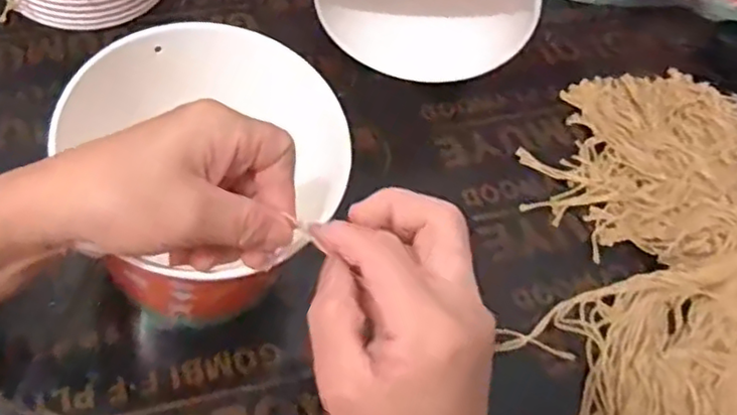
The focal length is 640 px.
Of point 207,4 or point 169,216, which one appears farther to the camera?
point 207,4

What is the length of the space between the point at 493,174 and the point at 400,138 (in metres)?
0.078

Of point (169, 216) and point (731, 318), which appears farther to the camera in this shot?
point (731, 318)

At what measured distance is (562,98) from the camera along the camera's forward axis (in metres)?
0.597

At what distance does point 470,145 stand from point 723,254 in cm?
17.9

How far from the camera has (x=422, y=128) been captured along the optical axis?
1.844 feet

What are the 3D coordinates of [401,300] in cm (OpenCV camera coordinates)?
(1.1, 3.7, 28.3)

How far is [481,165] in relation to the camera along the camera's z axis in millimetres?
555

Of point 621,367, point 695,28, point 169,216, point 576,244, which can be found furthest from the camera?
point 695,28

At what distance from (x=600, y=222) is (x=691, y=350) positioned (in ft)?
0.332

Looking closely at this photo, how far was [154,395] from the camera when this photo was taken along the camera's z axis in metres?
0.406

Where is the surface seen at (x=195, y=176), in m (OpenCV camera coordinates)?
(-0.073, -0.013, 0.265)

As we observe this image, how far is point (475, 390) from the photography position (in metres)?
0.303

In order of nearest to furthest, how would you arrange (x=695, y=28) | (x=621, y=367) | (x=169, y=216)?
(x=169, y=216) → (x=621, y=367) → (x=695, y=28)

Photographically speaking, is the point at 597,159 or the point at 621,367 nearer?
the point at 621,367

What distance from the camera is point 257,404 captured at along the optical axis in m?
0.423

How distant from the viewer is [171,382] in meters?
0.411

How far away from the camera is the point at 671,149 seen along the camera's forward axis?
0.562 m

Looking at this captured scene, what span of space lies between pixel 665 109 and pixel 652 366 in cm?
21.9

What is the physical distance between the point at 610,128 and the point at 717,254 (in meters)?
0.125

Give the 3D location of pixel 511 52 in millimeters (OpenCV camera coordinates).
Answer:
(105, -121, 520)

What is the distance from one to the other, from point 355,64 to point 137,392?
0.328m

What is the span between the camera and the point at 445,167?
1.808 ft
